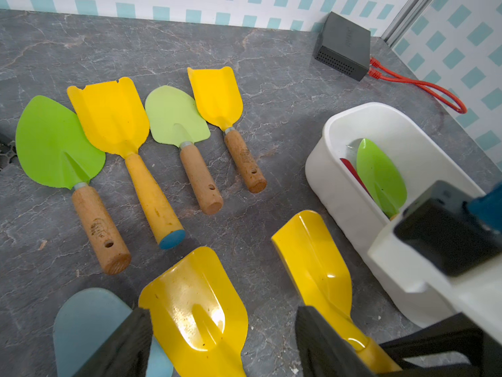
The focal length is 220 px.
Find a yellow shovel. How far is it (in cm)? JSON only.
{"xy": [191, 299], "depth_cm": 18.8}
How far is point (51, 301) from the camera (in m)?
0.179
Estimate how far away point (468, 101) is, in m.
0.509
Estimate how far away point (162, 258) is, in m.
0.211
